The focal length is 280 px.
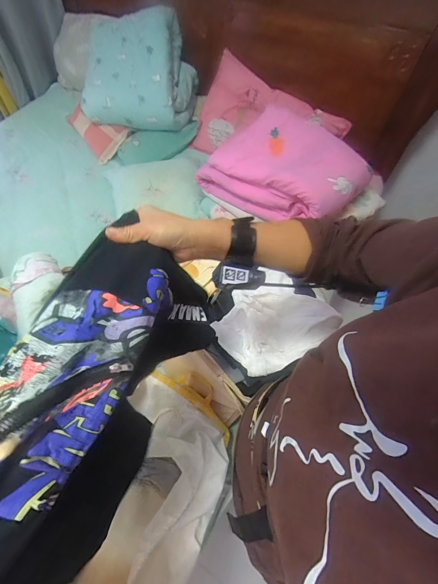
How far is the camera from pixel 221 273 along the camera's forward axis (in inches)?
14.42

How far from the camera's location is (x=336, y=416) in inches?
10.15

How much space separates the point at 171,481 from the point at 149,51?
1.461 meters

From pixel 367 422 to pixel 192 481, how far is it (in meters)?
0.577

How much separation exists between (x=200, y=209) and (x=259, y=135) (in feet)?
0.979

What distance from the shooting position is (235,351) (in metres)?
0.615

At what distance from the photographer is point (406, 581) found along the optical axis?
154 mm

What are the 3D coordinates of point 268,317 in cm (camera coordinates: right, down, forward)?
(11.5, 5.9, 65.2)

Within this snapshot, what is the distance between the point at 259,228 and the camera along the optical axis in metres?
0.381

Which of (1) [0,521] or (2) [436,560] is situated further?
(1) [0,521]

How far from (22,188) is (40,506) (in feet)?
4.429

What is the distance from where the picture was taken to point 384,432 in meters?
0.212

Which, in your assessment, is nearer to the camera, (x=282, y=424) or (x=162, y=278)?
(x=282, y=424)

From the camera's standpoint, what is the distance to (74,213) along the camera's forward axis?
1161mm

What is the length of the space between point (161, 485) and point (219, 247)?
66.5 centimetres

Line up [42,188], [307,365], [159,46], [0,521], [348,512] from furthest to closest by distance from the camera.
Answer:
[42,188] > [159,46] > [307,365] > [0,521] > [348,512]

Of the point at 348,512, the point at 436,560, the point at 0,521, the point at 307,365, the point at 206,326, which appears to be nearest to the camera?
the point at 436,560

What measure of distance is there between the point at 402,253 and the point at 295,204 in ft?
1.734

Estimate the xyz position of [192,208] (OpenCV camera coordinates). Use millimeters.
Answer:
(-93, -298, 1001)

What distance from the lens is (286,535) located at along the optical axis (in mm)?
234

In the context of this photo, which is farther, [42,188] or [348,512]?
[42,188]

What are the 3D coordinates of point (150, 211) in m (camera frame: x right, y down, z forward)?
(-0.087, -0.102, 0.356)

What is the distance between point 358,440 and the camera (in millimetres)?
232
